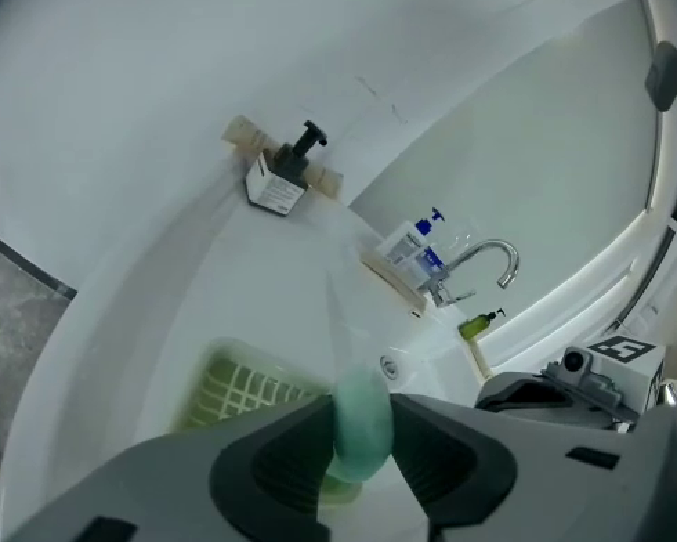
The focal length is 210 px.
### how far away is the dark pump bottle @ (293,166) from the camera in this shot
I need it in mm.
286

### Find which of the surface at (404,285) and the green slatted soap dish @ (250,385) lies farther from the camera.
surface at (404,285)

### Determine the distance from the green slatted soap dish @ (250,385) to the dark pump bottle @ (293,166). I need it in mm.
277

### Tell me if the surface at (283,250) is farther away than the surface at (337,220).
nope

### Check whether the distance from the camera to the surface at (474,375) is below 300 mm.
nope

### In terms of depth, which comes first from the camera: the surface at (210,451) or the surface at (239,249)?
surface at (210,451)

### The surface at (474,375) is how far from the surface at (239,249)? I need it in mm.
806

